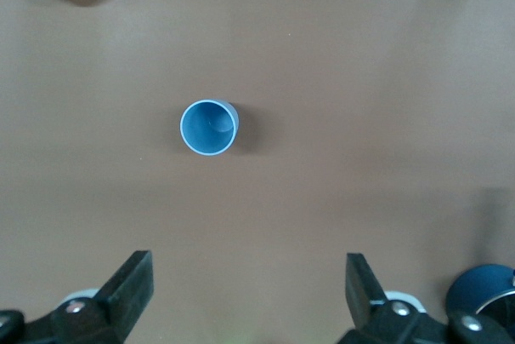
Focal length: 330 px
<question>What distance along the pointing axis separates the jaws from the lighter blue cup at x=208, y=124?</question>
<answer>Estimated 399 mm.</answer>
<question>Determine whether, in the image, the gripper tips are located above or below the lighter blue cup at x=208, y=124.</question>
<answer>The gripper tips appear below the lighter blue cup at x=208, y=124 in the image.</answer>
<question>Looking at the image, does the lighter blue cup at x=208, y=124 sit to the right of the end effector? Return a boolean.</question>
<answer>False</answer>
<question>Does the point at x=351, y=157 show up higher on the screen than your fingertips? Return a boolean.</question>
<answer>True.</answer>
